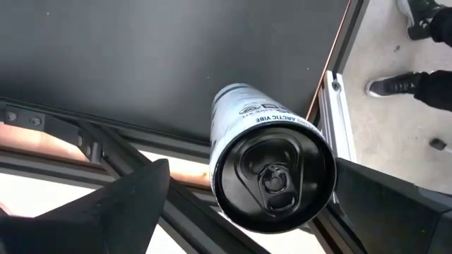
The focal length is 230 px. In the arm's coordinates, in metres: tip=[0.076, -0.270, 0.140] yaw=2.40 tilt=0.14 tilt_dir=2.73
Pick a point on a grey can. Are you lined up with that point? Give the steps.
Grey can: pixel (272, 173)
Going straight down, the gripper lands at: (249, 169)
Offset right in the picture ≈ 0.008 m
Offset up in the picture ≈ 0.002 m
Picture right, in the arm's axes = (cos(yaw), sin(yaw)) = (cos(2.40), sin(2.40)) = (-0.737, 0.675)
Picture up, in the arm's axes = (-sin(yaw), cos(yaw)) = (-0.675, -0.737)
Move = offset right × picture right + offset up × picture up = 0.008 × (-0.737, 0.675) + 0.002 × (-0.675, -0.737) = (-0.007, 0.004) m
Target = tip + move = (0.076, -0.270) + (-0.007, 0.004) = (0.069, -0.266) m
Length of the move = √((-0.007)² + 0.004²) = 0.008 m
Lined up (within 0.02 m)? 0.008 < 0.02, so yes
